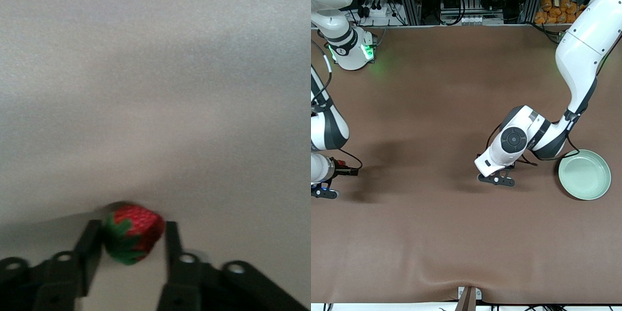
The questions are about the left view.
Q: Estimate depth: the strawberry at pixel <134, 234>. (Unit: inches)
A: 5.7 inches.
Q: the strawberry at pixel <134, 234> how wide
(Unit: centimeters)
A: 2.9 centimeters.
